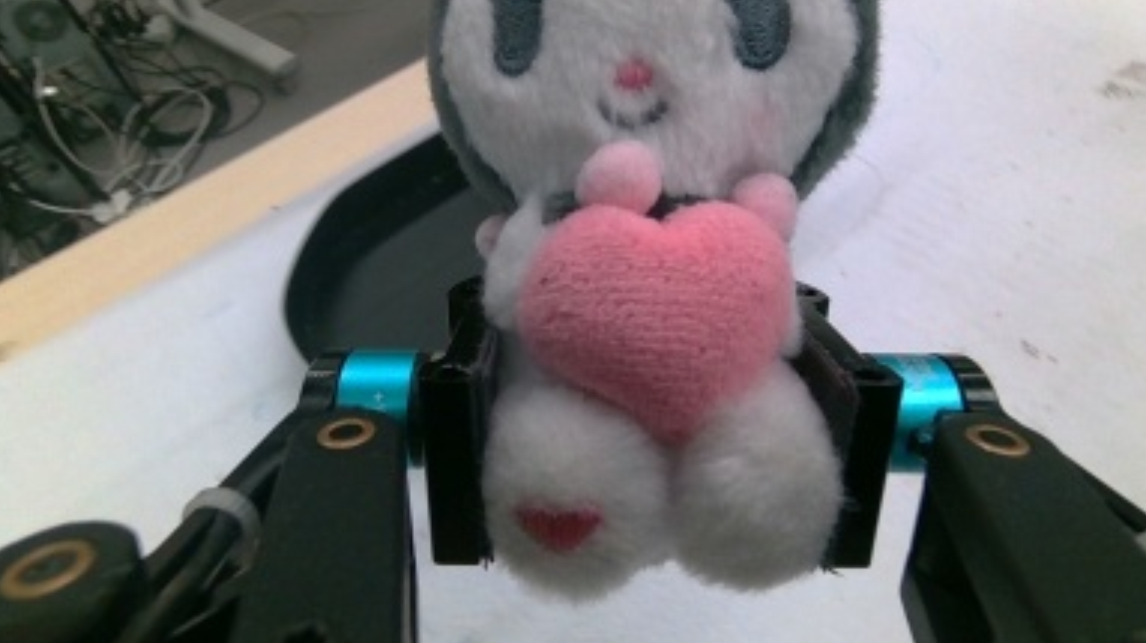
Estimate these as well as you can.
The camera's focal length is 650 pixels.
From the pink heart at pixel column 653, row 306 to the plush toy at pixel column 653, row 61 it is 2.4 cm.
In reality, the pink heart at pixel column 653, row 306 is 2.2 cm wide.
